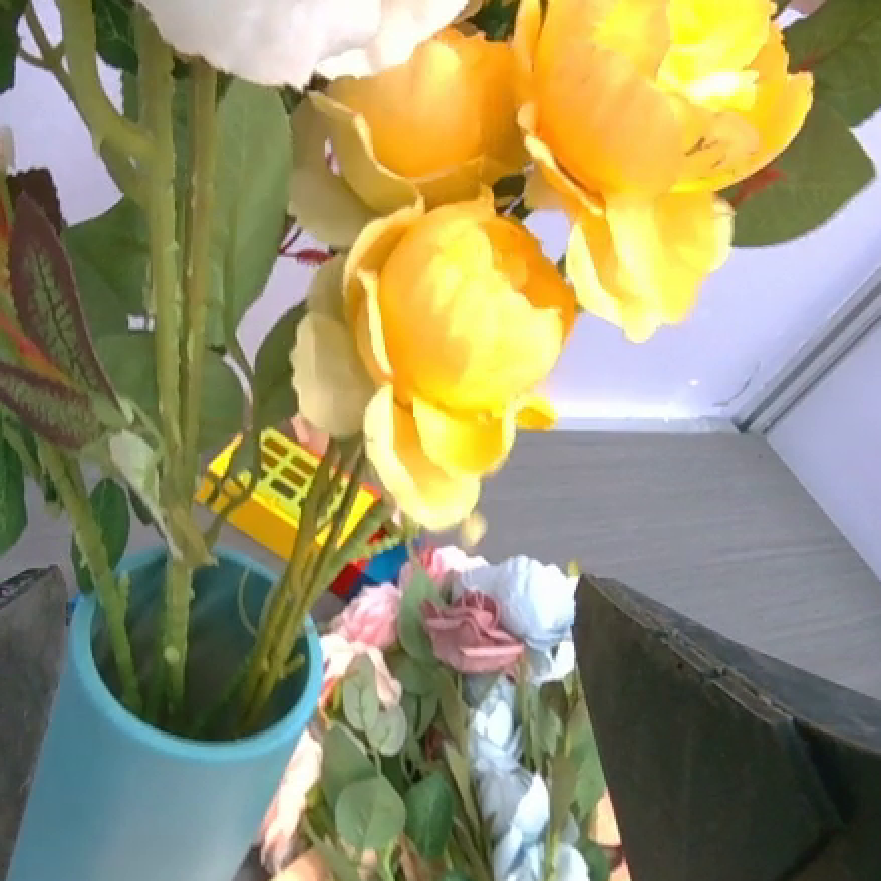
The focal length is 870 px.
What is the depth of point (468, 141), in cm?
14.0
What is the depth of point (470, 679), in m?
0.47
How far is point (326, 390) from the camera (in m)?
0.15
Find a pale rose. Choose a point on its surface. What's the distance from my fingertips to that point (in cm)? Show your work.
Where the fingertips would meet: at (314, 590), depth ≈ 14.9 cm
Pale rose: at (277, 851), depth ≈ 40.4 cm
Forward = object depth − fingertip depth = 40.4 − 14.9 = 25.5 cm
Right of the fingertips ≈ -2.2 cm
Down from the fingertips ≈ 15.4 cm
Total distance = √(forward² + right² + down²) = √(25.5² + (-2.2)² + 15.4²) = 29.9 cm
